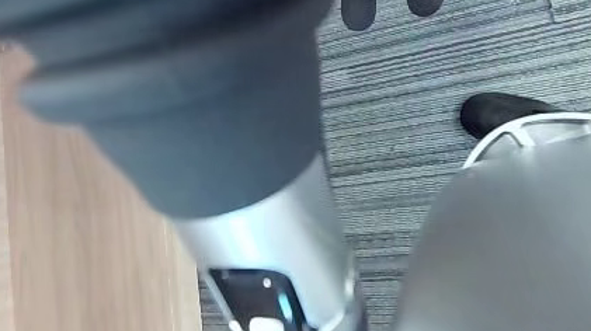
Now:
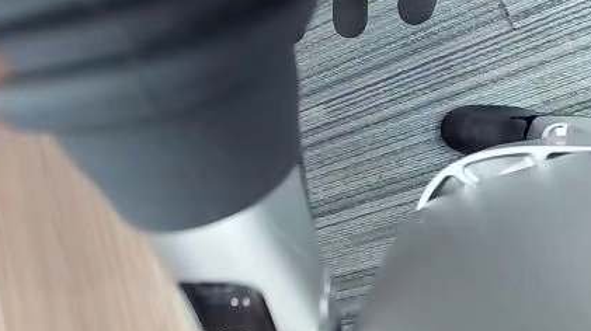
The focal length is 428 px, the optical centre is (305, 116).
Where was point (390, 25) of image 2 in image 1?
hidden
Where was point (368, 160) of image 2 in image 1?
[383, 131]
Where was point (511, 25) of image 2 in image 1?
[552, 19]
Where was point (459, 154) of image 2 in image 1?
[474, 139]
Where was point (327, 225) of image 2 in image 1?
[331, 187]
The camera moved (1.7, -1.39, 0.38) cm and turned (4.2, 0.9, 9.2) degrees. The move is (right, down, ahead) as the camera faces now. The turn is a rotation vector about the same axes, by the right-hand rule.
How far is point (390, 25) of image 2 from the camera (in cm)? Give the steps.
Same point in image 1: hidden, so can't triangulate
Depth by eye: about 61.2 cm
